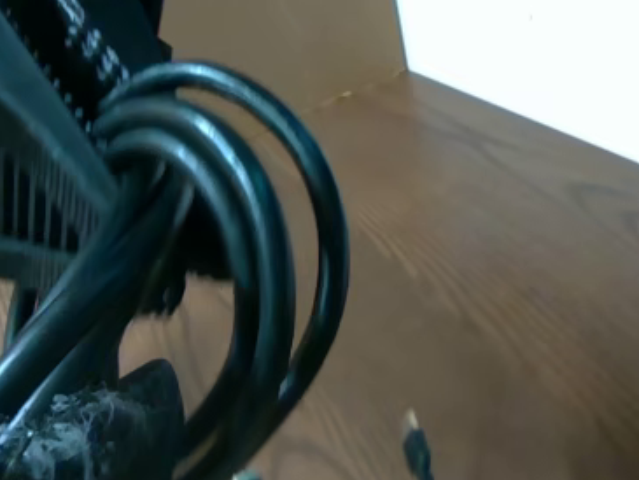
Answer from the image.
What's the distance from my viewpoint to the point at (484, 93)? Give it in centimetres. Just the number.
=> 94.4
How far into the scene is the point at (363, 331), counting from the camera? Give it in centimetres. Just the number.
=> 61.3
distance camera the point at (515, 132)
Give it in centimetres. Just the number.
=> 84.3
